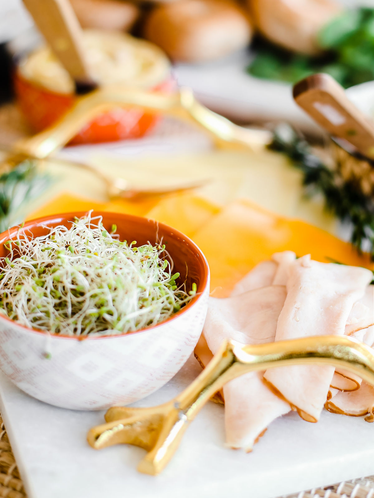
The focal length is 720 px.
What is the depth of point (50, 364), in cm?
33.2
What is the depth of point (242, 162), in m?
0.574
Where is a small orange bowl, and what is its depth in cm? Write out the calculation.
Position in the image: (94, 131)
Edge pixels: (18, 102), (155, 123)
Size in the image = √((155 − 18)² + (123 − 102)²) = 139 px
True size ≈ 11.3 cm
Distance from the camera = focal length × true size ÷ size in the image = 720 × 11.3 ÷ 139 = 58.5 cm
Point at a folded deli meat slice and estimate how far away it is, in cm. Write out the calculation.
Position in the image: (248, 387)
Edge pixels: (245, 293), (248, 449)
Size in the image = √((248 − 245)² + (449 − 293)²) = 156 px
True size ≈ 8.1 cm
Distance from the camera = focal length × true size ÷ size in the image = 720 × 8.1 ÷ 156 = 37.4 cm
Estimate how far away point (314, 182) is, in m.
0.538
